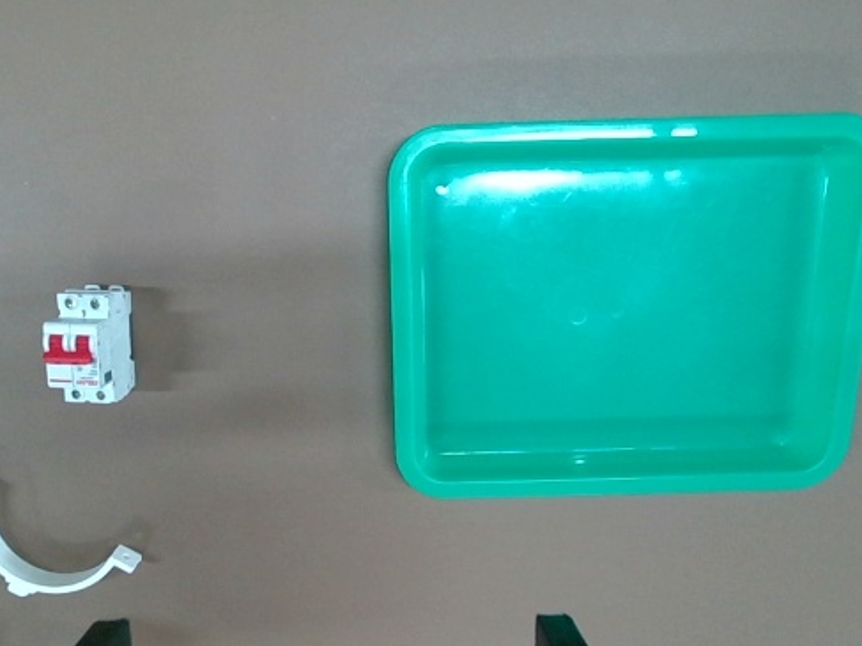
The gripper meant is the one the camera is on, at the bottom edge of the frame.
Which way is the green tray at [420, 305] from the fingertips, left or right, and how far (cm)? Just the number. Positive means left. -4.3
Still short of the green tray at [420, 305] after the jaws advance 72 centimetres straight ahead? no
